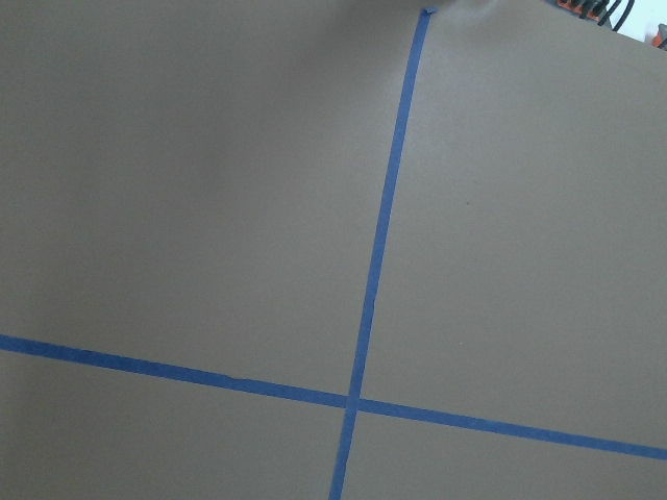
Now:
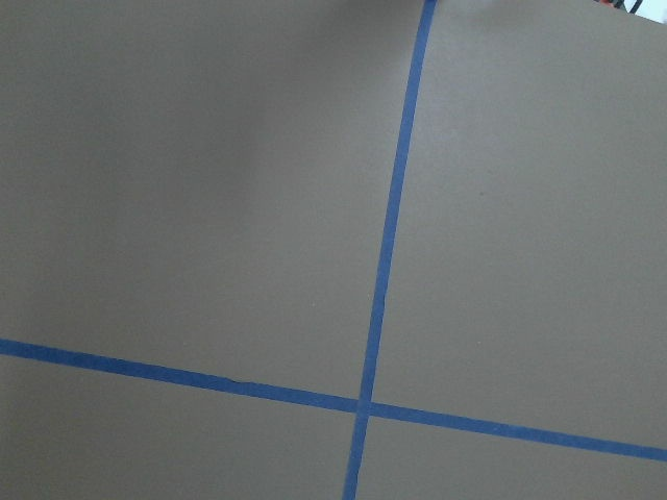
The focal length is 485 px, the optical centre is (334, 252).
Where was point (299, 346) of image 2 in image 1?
[293, 345]
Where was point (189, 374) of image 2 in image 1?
[189, 371]
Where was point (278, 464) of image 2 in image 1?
[272, 455]
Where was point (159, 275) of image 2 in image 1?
[162, 277]
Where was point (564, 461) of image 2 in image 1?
[535, 454]
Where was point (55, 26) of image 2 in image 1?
[61, 32]
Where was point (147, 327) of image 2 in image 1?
[150, 326]
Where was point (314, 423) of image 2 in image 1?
[306, 417]
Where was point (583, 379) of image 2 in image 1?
[555, 378]
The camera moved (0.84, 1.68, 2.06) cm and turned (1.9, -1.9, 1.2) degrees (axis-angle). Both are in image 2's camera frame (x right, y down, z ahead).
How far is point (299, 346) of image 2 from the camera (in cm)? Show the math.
In image 1: (293, 345)
Lens distortion: small
Corrected for the turn = (293, 345) rotated by (-1.9, 1.9, -1.2) degrees = (311, 362)
Shift in y = 362 - 346 = 16 px
Pixels from centre = 362 - 252 = 110 px
Depth = (focal length * move down - pixels from centre * move ahead) / shift = (485 * 1.68 - 110 * 2.06) / 16 = (814.8 - 226.6) / 16 = 588.2 / 16 = 36.8 cm
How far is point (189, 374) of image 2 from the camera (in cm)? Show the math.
In image 1: (189, 371)
Lens distortion: small
Corrected for the turn = (189, 371) rotated by (-1.9, 1.9, -1.2) degrees = (208, 390)
Shift in x = 208 - 189 = 19 px
Pixels from centre = 208 - 334 = -126 px
Depth = (focal length * move right - pixels from centre * move ahead) / shift = (485 * 0.84 - (-126) * 2.06) / 19 = (407.4 - (-259.56)) / 19 = 666.96 / 19 = 35.1 cm
